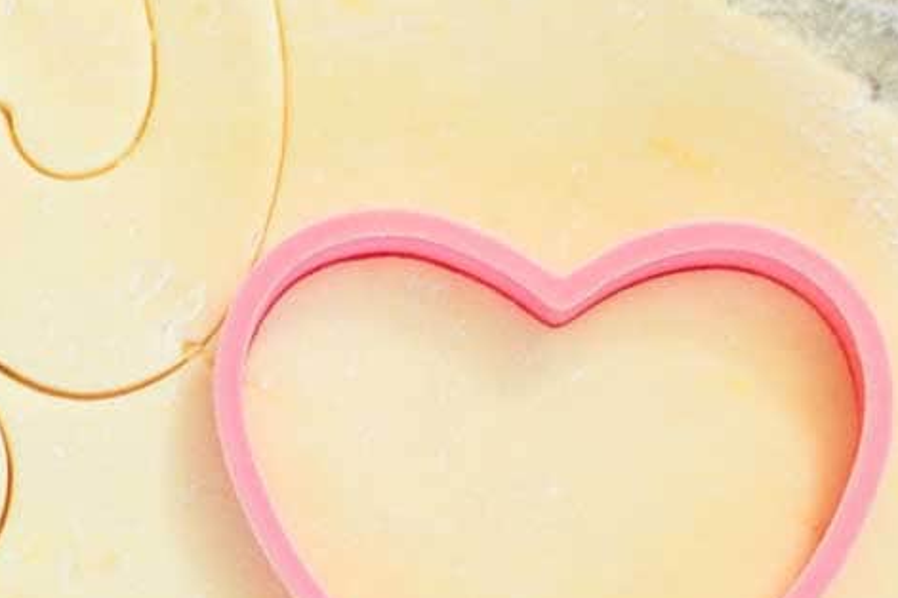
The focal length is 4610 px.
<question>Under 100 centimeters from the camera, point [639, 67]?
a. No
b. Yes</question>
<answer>b</answer>
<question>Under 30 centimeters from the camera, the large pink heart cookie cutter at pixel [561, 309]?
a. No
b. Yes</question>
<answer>a</answer>
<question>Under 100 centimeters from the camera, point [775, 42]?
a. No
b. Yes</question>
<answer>b</answer>
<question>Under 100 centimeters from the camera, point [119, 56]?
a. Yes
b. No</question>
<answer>a</answer>
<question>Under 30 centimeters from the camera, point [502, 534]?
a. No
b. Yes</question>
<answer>a</answer>
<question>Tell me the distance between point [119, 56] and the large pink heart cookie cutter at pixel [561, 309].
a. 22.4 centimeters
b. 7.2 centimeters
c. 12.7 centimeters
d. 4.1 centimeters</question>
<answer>b</answer>
